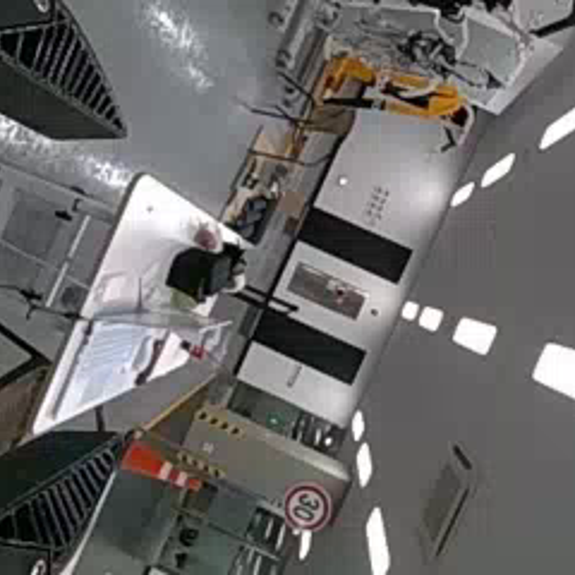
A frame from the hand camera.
width check, the round red-rimmed sign vs 1.1 metres: is it wider
Nope
How much distance separates the camera from the round red-rimmed sign, in metres? Number only.
5.01
